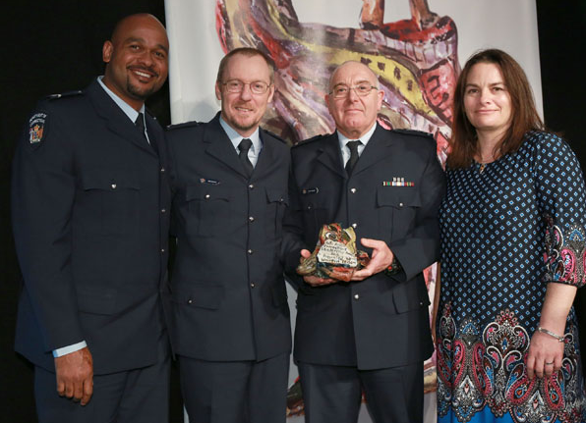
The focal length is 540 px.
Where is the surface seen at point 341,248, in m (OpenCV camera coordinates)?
(0.16, 0.13, 1.82)

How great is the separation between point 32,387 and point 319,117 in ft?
6.00

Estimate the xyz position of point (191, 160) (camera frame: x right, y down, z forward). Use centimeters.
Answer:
(-39, -20, 207)

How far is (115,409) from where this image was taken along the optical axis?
177cm

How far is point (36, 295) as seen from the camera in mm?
1630

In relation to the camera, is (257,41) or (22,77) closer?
(22,77)

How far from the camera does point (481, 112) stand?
72.7 inches

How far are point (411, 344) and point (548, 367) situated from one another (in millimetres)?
487

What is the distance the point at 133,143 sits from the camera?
1857mm

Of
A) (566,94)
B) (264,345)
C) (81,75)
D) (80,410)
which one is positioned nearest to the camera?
(80,410)

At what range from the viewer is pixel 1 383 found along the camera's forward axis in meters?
2.23

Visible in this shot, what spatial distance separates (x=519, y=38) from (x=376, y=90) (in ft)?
5.52

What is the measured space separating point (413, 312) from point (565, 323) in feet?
1.71

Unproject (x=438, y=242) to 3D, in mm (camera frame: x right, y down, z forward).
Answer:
(546, 118, 2036)

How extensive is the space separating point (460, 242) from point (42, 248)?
1.35 m

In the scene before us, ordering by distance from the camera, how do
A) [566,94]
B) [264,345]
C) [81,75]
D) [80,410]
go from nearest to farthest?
[80,410], [264,345], [81,75], [566,94]

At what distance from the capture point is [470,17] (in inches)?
127

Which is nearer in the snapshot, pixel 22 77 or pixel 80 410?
pixel 80 410

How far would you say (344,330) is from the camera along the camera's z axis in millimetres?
1993

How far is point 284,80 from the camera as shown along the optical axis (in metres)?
2.76

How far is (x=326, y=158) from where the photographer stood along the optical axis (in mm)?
2150

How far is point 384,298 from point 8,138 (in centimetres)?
166

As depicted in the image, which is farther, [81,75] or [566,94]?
[566,94]
